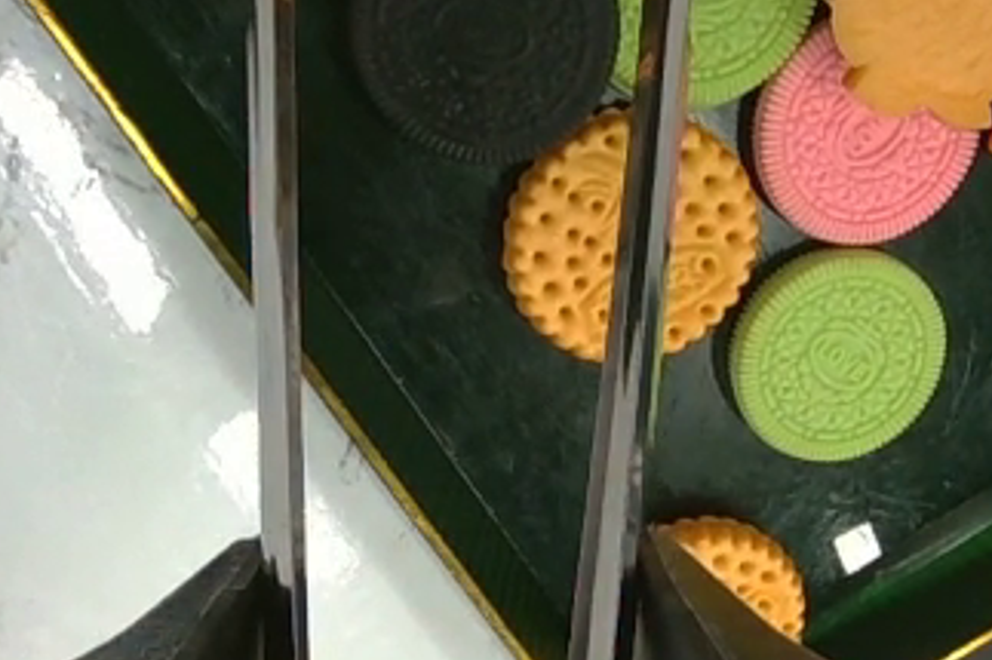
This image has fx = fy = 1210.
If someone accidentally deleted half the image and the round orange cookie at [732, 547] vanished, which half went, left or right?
Right.

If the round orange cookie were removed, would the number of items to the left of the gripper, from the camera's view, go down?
No.

